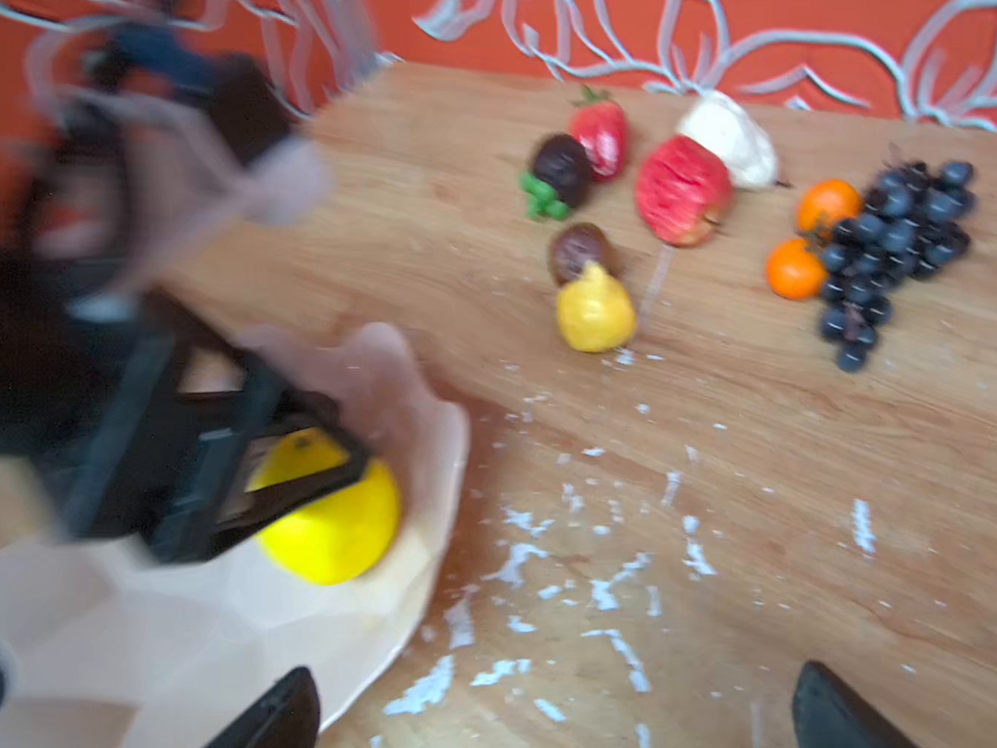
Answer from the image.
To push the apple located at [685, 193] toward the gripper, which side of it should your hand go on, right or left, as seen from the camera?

Right.

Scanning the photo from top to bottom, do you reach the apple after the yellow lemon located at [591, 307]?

No.

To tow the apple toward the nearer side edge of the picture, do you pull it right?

Yes.

